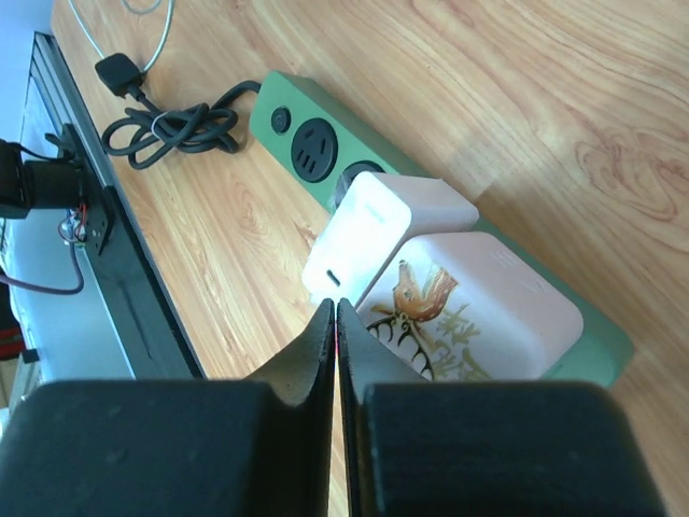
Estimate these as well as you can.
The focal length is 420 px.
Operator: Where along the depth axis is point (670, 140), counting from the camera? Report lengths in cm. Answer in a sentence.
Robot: The camera is 15.7 cm from point (670, 140).
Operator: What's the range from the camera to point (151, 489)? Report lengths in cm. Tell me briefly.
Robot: 2.9 cm.
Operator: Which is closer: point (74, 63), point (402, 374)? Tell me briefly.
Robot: Point (402, 374), by the look of it.
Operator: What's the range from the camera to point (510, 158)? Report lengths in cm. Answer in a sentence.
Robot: Point (510, 158) sits about 19.7 cm away.
